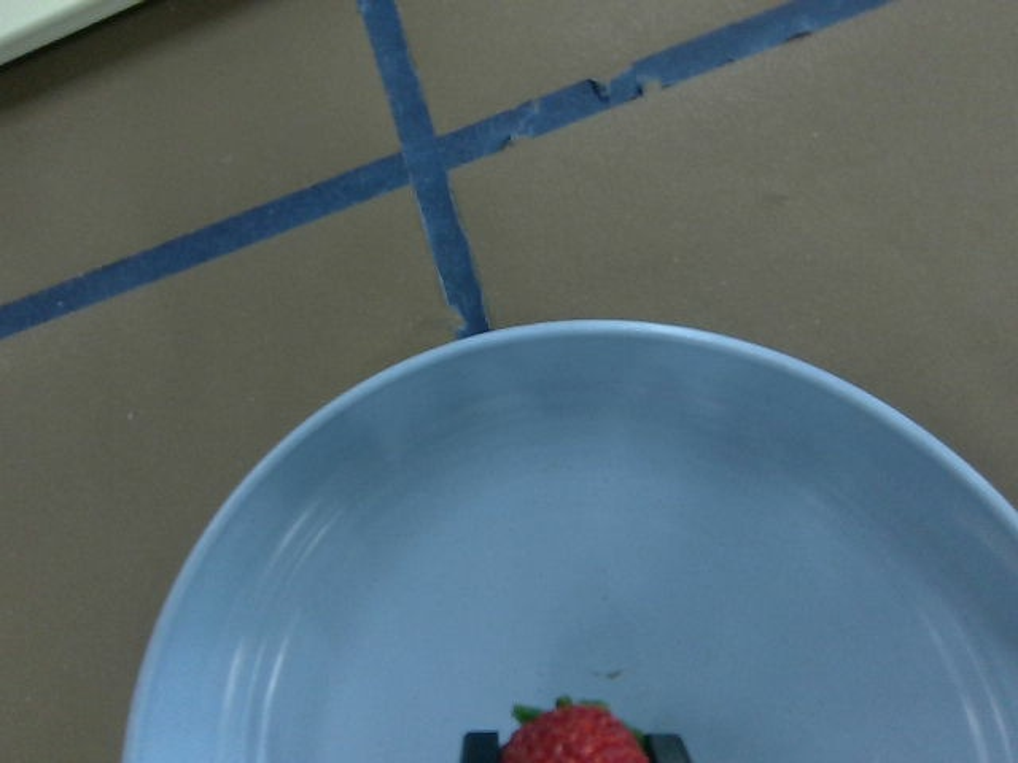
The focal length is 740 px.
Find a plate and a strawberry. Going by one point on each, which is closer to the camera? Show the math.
Plate: at (670, 523), depth ≈ 16.4 cm
Strawberry: at (581, 732), depth ≈ 13.1 cm
Compare the depths: 13.1 < 16.4
Answer: strawberry
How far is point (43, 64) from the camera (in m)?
0.223
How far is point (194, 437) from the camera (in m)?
0.196
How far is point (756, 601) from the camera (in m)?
0.158
